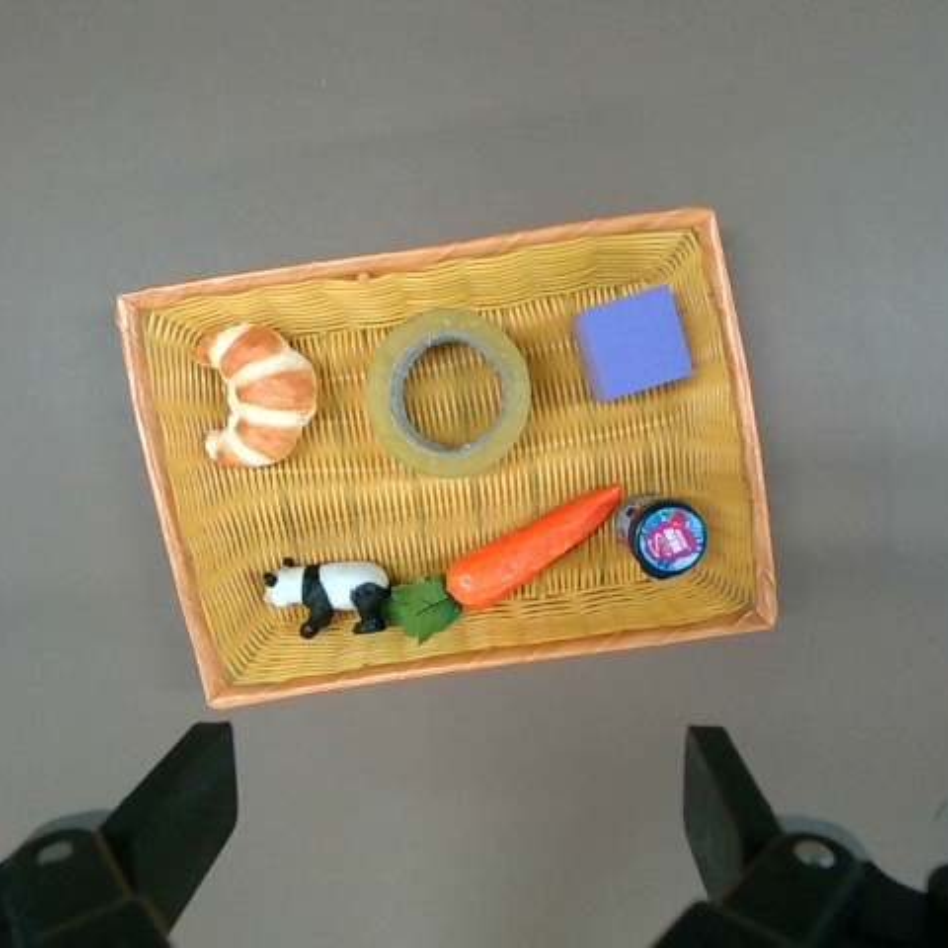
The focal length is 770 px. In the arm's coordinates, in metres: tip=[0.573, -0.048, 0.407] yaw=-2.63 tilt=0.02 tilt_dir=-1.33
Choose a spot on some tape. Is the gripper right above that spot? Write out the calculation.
Tape: pixel (437, 326)
Spot straight below the gripper: (491, 531)
Gap right in the picture ≈ -0.032 m
Gap up in the picture ≈ 0.143 m
Picture right, in the arm's axes = (cos(yaw), sin(yaw)) = (cos(-2.63), sin(-2.63)) = (-0.872, -0.490)
Picture up, in the arm's axes = (-sin(yaw), cos(yaw)) = (0.490, -0.872)
Move = gap right × picture right + gap up × picture up = -0.032 × (-0.872, -0.490) + 0.143 × (0.490, -0.872) = (0.098, -0.109) m
New position = tip + move = (0.573, -0.048) + (0.098, -0.109) = (0.671, -0.157) m
Length of the move = √(0.098² + (-0.109)²) = 0.147 m
Lined up (within 0.02 m)? 0.147 ≥ 0.02, so no
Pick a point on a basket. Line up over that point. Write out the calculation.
Basket: pixel (340, 498)
Spot straight below the gripper: (491, 531)
Gap right in the picture ≈ -0.110 m
Gap up in the picture ≈ 0.026 m
Picture right, in the arm's axes = (cos(yaw), sin(yaw)) = (cos(-2.63), sin(-2.63)) = (-0.872, -0.490)
Picture up, in the arm's axes = (-sin(yaw), cos(yaw)) = (0.490, -0.872)
Move = gap right × picture right + gap up × picture up = -0.110 × (-0.872, -0.490) + 0.026 × (0.490, -0.872) = (0.109, 0.031) m
New position = tip + move = (0.573, -0.048) + (0.109, 0.031) = (0.682, -0.017) m
Length of the move = √(0.109² + 0.031²) = 0.113 m
Lined up before the move (within 0.02 m)? 0.113 ≥ 0.02, so no
